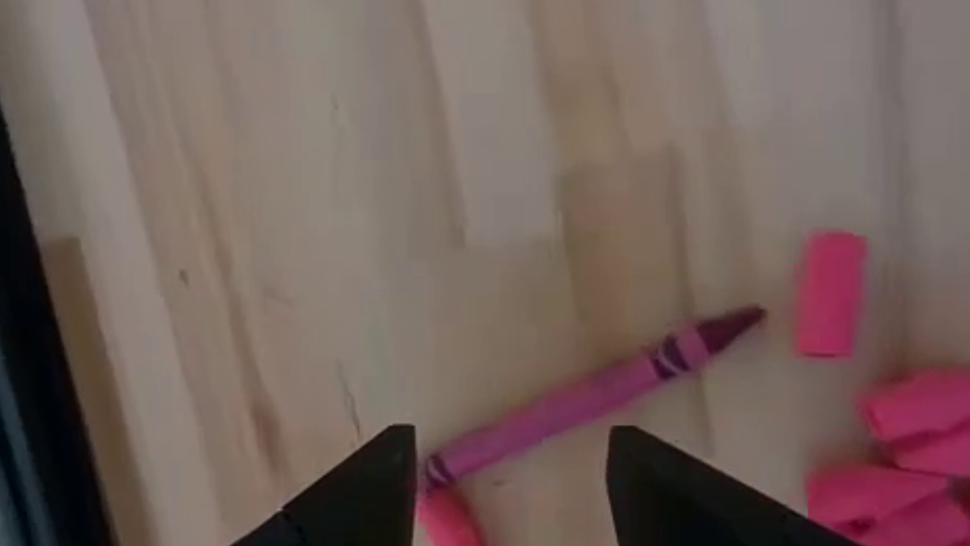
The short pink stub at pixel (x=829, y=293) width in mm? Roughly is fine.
11 mm

